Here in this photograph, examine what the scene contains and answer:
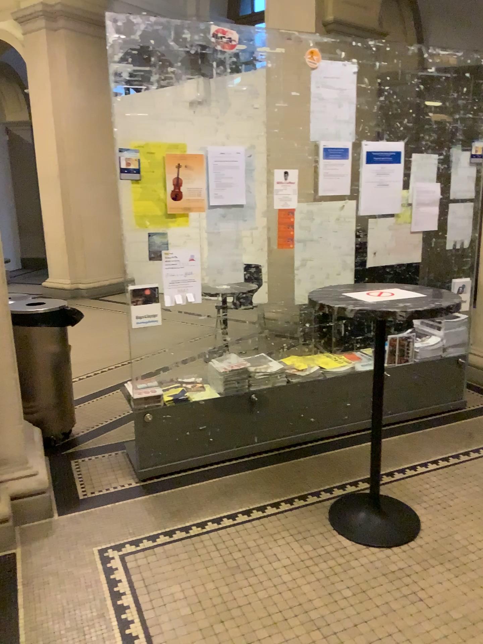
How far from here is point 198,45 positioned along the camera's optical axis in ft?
8.73

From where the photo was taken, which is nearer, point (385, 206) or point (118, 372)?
point (385, 206)

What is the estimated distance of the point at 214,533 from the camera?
98.9 inches

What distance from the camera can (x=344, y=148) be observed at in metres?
3.11

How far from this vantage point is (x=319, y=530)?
2.51m

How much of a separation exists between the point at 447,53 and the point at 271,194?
4.70 ft

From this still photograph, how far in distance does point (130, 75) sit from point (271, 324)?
1.51 meters

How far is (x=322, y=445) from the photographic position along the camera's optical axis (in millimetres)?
3355

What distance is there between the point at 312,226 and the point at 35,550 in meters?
2.20

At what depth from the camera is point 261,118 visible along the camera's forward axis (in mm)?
2871

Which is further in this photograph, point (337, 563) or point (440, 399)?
point (440, 399)

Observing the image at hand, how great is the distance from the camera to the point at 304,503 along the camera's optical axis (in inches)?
108

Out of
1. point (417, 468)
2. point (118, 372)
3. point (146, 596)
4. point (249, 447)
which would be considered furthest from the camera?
point (118, 372)

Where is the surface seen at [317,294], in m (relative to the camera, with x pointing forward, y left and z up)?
(2.40, -0.34, 0.09)

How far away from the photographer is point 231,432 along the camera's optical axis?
3209 mm

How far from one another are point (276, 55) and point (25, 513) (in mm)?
2664

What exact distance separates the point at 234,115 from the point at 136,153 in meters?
0.56

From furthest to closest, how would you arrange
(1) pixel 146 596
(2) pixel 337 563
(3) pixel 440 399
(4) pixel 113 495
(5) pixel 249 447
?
(3) pixel 440 399
(5) pixel 249 447
(4) pixel 113 495
(2) pixel 337 563
(1) pixel 146 596

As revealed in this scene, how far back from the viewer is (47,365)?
3.33 meters

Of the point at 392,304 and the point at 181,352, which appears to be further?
the point at 181,352

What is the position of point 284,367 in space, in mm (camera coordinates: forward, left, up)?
(3316, -273, -326)

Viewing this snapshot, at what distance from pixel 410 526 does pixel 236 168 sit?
1988 mm

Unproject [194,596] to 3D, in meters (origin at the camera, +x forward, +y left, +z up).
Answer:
(2.12, 0.19, -1.12)
